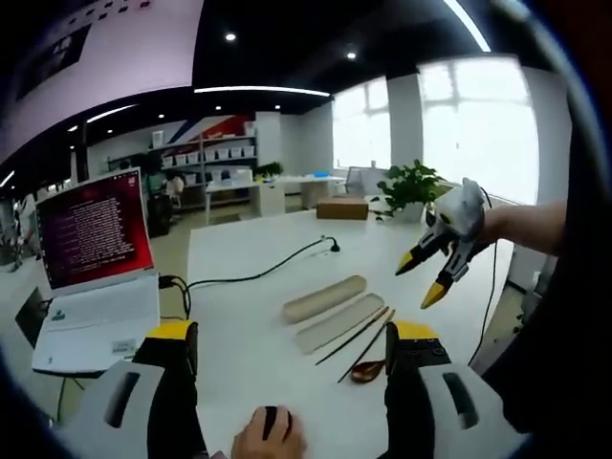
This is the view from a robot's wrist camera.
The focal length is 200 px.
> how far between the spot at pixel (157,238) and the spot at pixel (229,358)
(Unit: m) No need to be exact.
~3.7m
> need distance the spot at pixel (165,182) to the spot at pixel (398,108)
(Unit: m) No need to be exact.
Somewhere around 4.9m.
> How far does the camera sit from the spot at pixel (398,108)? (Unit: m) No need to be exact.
The depth is 2.4m.
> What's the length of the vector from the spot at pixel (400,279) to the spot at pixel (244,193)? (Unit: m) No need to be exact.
Close to 5.1m.
